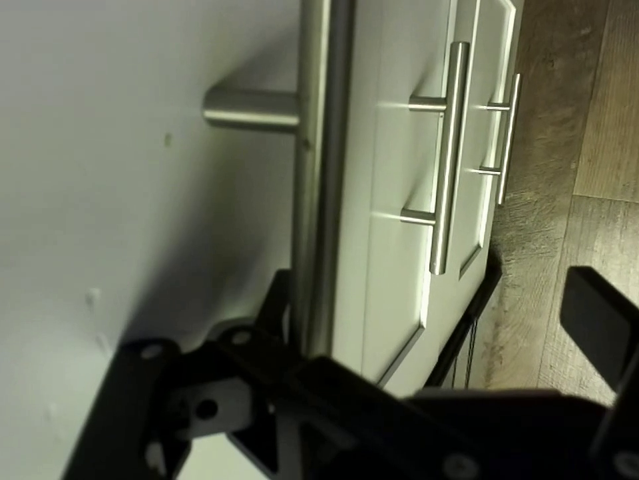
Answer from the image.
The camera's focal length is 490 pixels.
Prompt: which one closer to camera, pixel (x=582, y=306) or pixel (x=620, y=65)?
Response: pixel (x=582, y=306)

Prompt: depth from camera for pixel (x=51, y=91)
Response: 87 mm

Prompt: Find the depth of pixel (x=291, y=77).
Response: 149 mm

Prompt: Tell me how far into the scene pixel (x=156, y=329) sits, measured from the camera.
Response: 120 mm

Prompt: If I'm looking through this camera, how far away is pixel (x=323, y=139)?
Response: 108 mm

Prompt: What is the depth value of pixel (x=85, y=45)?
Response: 90 mm

